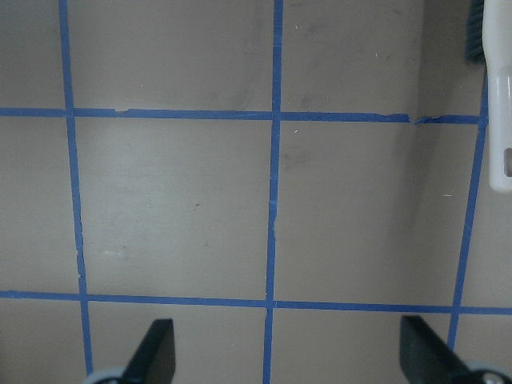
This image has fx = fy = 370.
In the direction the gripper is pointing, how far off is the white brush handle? 8.3 inches.
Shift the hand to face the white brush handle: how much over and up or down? Right 8.6 inches, up 7.5 inches.
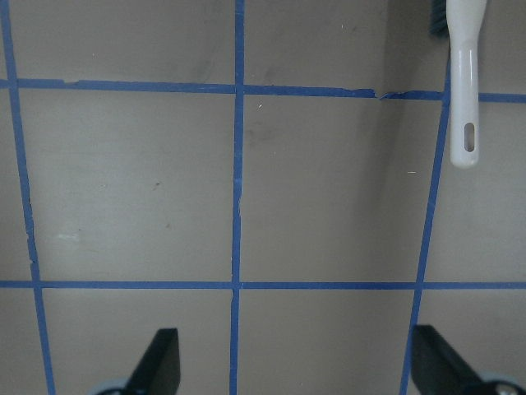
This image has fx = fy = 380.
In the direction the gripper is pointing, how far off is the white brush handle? 8.7 inches.
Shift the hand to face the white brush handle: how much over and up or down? Right 7.0 inches, up 8.5 inches.
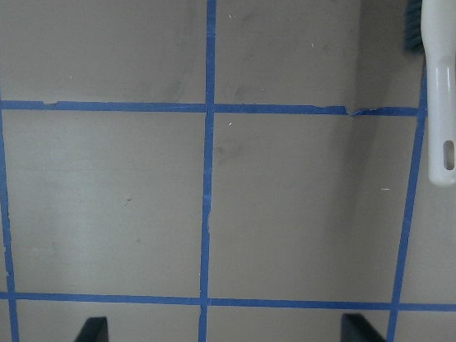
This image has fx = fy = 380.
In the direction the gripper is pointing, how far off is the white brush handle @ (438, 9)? 8.3 inches.
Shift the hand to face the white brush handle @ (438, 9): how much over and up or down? Right 8.5 inches, up 8.1 inches.
